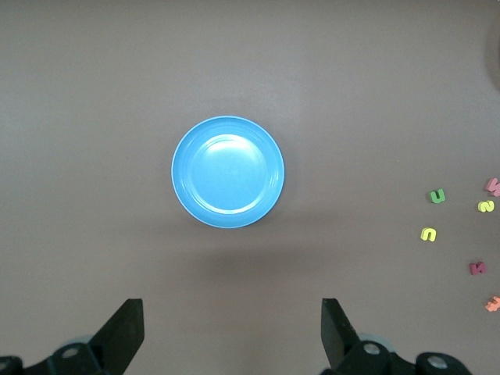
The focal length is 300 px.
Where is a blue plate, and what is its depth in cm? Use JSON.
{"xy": [228, 168], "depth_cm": 54.7}
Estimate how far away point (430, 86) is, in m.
0.536
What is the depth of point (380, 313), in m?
0.589
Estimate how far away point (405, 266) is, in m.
0.577
